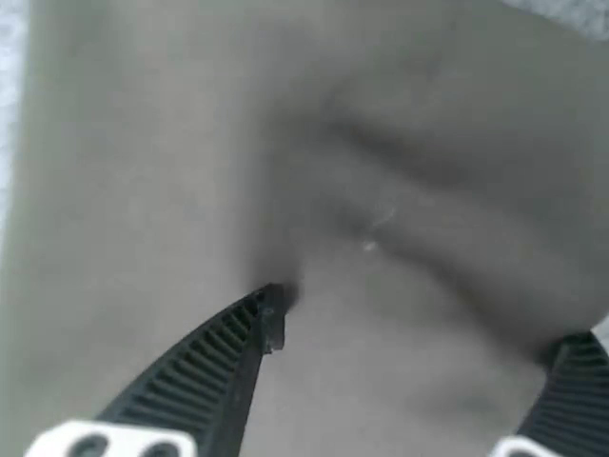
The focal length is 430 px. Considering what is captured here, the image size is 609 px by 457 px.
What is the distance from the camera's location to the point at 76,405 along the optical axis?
15.3 centimetres

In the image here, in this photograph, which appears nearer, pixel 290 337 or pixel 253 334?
pixel 253 334

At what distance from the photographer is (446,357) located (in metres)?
0.134

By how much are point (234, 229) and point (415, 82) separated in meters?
0.069

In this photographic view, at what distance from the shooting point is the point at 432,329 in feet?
0.432

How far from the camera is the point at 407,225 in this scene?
12.3 cm

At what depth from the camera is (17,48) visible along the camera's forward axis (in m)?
0.126

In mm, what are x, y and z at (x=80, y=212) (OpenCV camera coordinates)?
(-76, -5, 140)

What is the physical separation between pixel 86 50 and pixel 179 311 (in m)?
0.083

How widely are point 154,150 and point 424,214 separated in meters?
0.083

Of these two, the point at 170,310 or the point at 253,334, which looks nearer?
the point at 253,334

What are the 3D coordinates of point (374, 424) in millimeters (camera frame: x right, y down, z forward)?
(21, 66, 146)

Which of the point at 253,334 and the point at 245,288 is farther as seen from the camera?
the point at 245,288

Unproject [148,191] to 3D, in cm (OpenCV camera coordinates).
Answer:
(-5.2, -1.2, 13.6)

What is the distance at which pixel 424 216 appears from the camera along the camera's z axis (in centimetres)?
12.3

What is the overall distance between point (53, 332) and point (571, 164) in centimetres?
16.9

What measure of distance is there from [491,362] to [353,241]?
0.058m

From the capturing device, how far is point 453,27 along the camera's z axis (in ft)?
0.369

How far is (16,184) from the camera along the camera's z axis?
13.9 centimetres

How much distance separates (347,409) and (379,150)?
87mm

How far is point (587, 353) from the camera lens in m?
0.111
